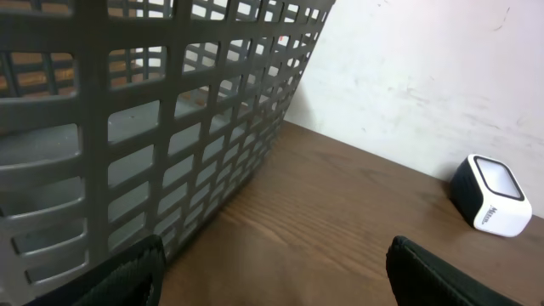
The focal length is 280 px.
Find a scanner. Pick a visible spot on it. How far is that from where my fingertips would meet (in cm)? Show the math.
Where the fingertips would meet: pixel (271, 251), depth ≈ 9.5 cm
Scanner: pixel (492, 195), depth ≈ 43.9 cm
Forward = object depth − fingertip depth = 43.9 − 9.5 = 34.4 cm
Right of the fingertips ≈ 35.2 cm
Down from the fingertips ≈ 3.5 cm
Total distance = √(forward² + right² + down²) = √(34.4² + 35.2² + 3.5²) = 49.3 cm
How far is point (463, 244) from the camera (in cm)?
41.8
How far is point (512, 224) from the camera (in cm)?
44.8
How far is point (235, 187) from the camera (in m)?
0.349
